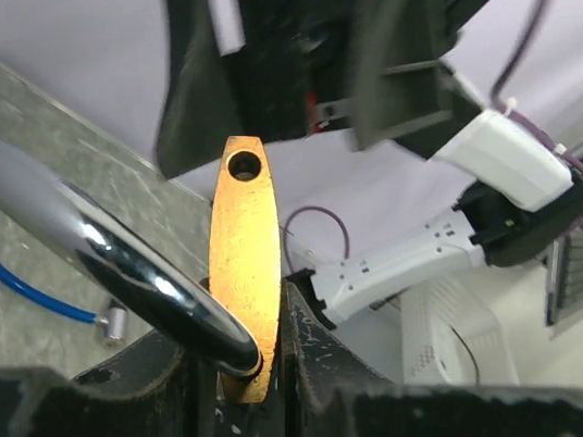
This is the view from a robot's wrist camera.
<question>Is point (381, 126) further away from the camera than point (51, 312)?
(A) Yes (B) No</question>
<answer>(B)</answer>
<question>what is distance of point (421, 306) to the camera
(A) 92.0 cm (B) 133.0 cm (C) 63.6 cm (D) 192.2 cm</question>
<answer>(A)</answer>
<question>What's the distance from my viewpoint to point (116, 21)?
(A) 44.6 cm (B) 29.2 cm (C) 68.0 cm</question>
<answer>(C)</answer>
